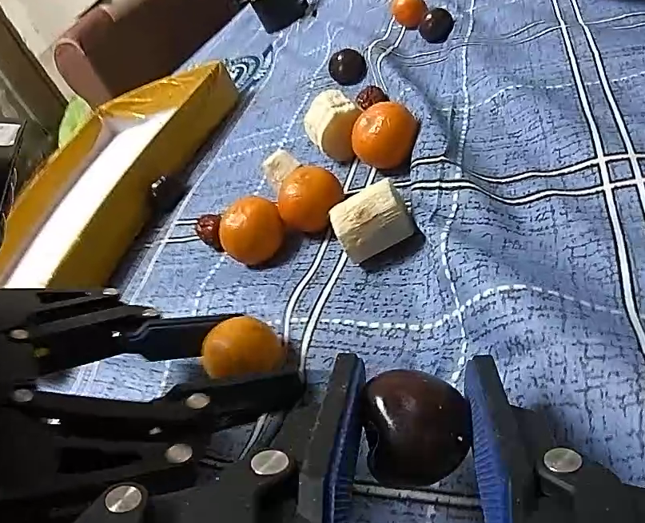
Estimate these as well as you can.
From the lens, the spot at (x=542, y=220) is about 18.7 centimetres away.
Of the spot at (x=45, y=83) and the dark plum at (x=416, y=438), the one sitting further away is the spot at (x=45, y=83).
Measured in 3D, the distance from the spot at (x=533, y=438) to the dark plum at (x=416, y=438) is 2.8 centimetres.
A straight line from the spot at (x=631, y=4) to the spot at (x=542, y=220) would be 20.8 centimetres long.
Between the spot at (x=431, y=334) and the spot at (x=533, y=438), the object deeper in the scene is the spot at (x=431, y=334).
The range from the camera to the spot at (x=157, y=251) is 33.1 centimetres.
